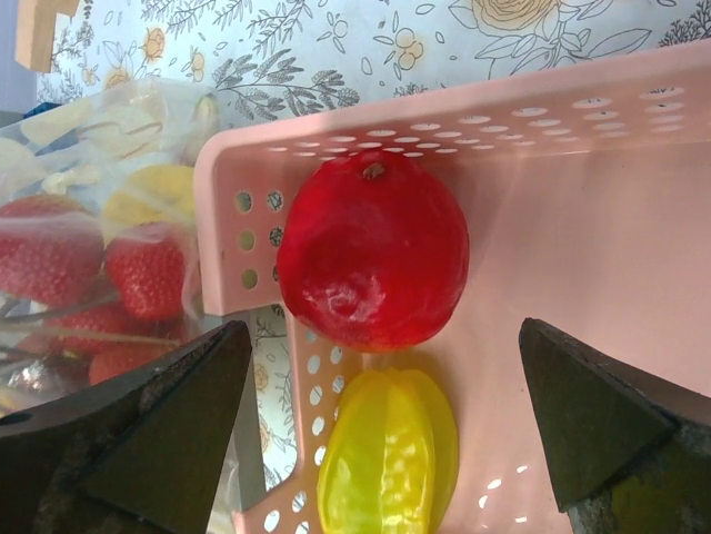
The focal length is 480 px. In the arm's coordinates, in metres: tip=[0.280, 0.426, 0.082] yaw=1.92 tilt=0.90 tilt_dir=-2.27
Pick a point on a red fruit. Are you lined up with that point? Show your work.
Red fruit: at (373, 253)
Where the gripper would land if it went straight down: (405, 323)
Gap right in the picture: about -0.008 m
Gap up in the picture: about 0.024 m
Picture right, in the arm's axes = (cos(yaw), sin(yaw)) = (cos(1.92), sin(1.92)) = (-0.342, 0.940)
Picture up, in the arm's axes = (-sin(yaw), cos(yaw)) = (-0.940, -0.342)
Move = gap right * picture right + gap up * picture up = -0.008 * (-0.342, 0.940) + 0.024 * (-0.940, -0.342) = (-0.020, -0.016) m
Goal = tip + move = (0.280, 0.426) + (-0.020, -0.016) = (0.260, 0.410) m
Length of the move = sqrt((-0.020)^2 + (-0.016)^2) = 0.026 m
Lined up (within 0.02 m)? 0.026 >= 0.02, so no
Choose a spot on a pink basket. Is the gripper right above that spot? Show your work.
Pink basket: at (646, 169)
Where the gripper would land if it went straight down: (405, 323)
Gap right in the picture: about 0.063 m
Gap up in the picture: about 0.051 m
Picture right, in the arm's axes = (cos(yaw), sin(yaw)) = (cos(1.92), sin(1.92)) = (-0.342, 0.940)
Picture up, in the arm's axes = (-sin(yaw), cos(yaw)) = (-0.940, -0.342)
Move = gap right * picture right + gap up * picture up = 0.063 * (-0.342, 0.940) + 0.051 * (-0.940, -0.342) = (-0.069, 0.042) m
Goal = tip + move = (0.280, 0.426) + (-0.069, 0.042) = (0.211, 0.468) m
Length of the move = sqrt((-0.069)^2 + 0.042^2) = 0.081 m
Lined up (within 0.02 m)? 0.081 >= 0.02, so no
